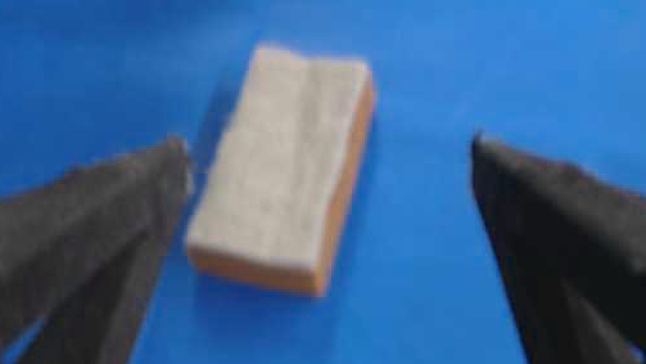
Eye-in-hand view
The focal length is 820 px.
What width must the gripper clear to close on the sponge? Answer: Approximately 0.059 meters
I need the length of the sponge. Answer: Approximately 0.096 meters
